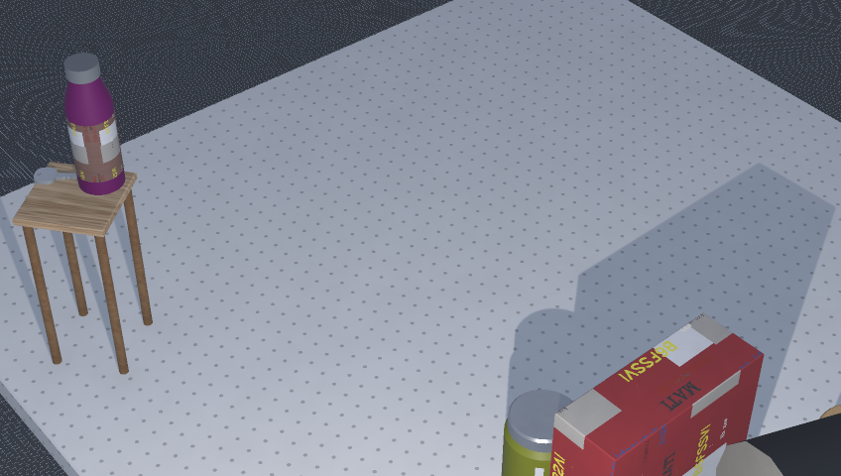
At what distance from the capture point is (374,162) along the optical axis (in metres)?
1.727

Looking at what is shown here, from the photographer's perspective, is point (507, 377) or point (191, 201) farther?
point (191, 201)

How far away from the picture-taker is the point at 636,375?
1.164m

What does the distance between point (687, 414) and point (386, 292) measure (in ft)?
1.595

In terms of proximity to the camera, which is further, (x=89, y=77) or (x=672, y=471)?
(x=89, y=77)

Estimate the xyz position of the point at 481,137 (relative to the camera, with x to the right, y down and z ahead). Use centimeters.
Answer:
(7.2, -11.9, 176.4)

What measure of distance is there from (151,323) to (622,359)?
476mm

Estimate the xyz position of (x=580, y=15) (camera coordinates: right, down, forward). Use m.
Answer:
(0.211, -0.293, 1.968)

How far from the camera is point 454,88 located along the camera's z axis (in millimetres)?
1840

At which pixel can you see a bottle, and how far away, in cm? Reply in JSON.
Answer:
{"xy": [92, 127], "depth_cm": 133.0}

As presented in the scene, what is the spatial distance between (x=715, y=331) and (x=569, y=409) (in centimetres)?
15.0

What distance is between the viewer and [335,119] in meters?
1.791

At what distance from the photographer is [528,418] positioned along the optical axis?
1.225m

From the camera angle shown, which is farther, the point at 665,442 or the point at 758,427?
the point at 758,427

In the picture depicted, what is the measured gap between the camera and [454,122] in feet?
5.860

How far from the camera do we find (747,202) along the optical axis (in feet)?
5.481

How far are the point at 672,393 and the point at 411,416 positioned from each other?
34.5 cm

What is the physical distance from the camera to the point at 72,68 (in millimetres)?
1302
